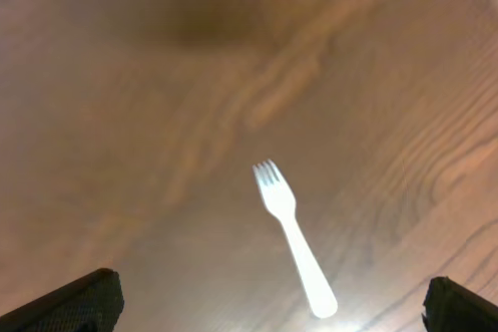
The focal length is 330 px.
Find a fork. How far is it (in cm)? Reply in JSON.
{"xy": [277, 194], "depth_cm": 31.1}
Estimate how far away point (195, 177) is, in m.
0.309
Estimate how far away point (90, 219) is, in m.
0.306
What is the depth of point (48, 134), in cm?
30.3
